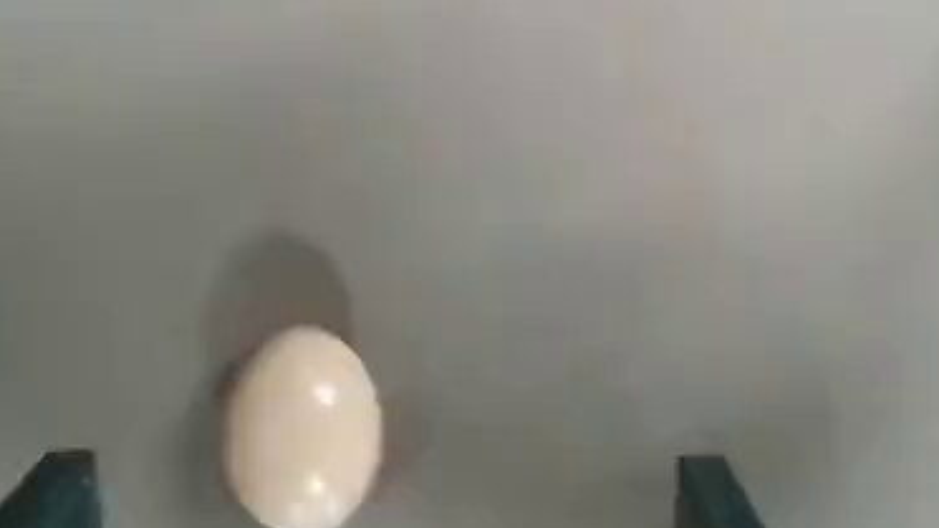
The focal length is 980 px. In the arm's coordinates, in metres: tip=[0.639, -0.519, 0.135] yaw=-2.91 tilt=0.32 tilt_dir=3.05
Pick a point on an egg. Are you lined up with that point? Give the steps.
Egg: pixel (304, 443)
Spot straight below the gripper: (288, 240)
Error right in the picture ≈ -0.002 m
Error up in the picture ≈ -0.043 m
Picture right, in the arm's axes = (cos(yaw), sin(yaw)) = (cos(-2.91), sin(-2.91)) = (-0.973, -0.230)
Picture up, in the arm's axes = (-sin(yaw), cos(yaw)) = (0.230, -0.973)
Move = error right * picture right + error up * picture up = -0.002 * (-0.973, -0.230) + (-0.043) * (0.230, -0.973) = (-0.008, 0.042) m
New position = tip + move = (0.639, -0.519) + (-0.008, 0.042) = (0.631, -0.477) m
Length of the move = sqrt((-0.008)^2 + 0.042^2) = 0.043 m
Lined up (within 0.02 m)? 0.043 >= 0.02, so no
